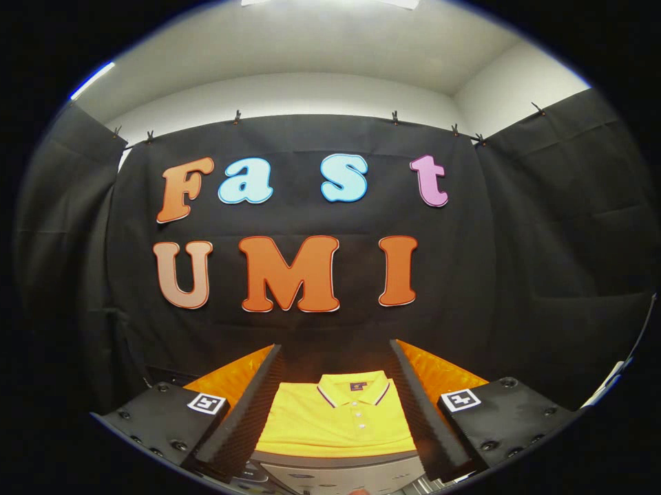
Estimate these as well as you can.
Which would the camera see as farther away: the spot at pixel (284,419) or the spot at pixel (410,195)?
A. the spot at pixel (410,195)
B. the spot at pixel (284,419)
-> A
What's the distance from my viewpoint to the spot at pixel (437,216)?
A. 551 mm
B. 917 mm
C. 330 mm
D. 1528 mm
-> B
I'd like the distance from the camera to the spot at pixel (440,256).
A. 492 mm
B. 892 mm
-> B
Let me know the depth of the spot at pixel (259,289).
A. 2209 mm
B. 781 mm
C. 1313 mm
D. 3717 mm
-> B
What distance is the spot at pixel (416,289) from the camera at?
A. 499 mm
B. 860 mm
C. 1481 mm
D. 2552 mm
-> B
what depth is the spot at pixel (297,141) at
A. 892 mm
B. 586 mm
-> A
The spot at pixel (437,216) to the spot at pixel (410,195), how far?
A. 165 mm
B. 530 mm
C. 243 mm
D. 359 mm
-> A
